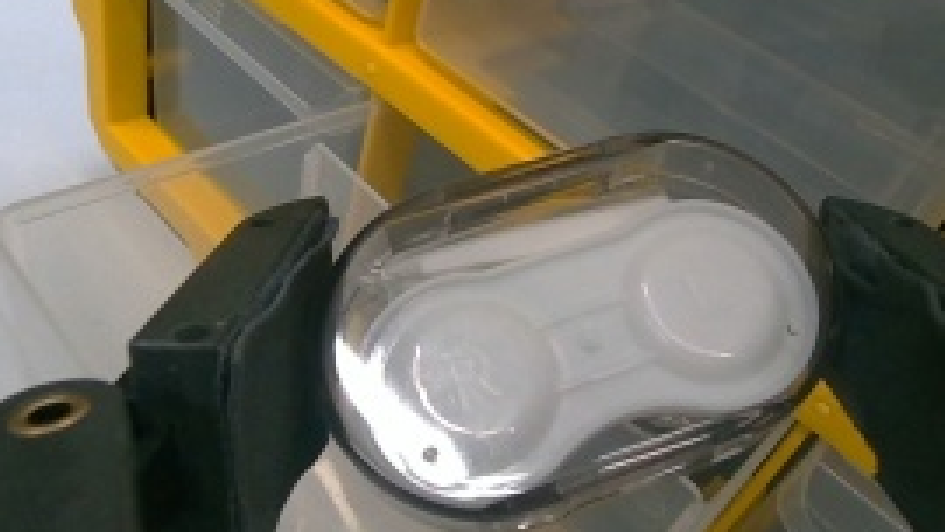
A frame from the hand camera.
the little case width across:
3 centimetres
the pulled-out drawer depth from viewpoint:
26 centimetres
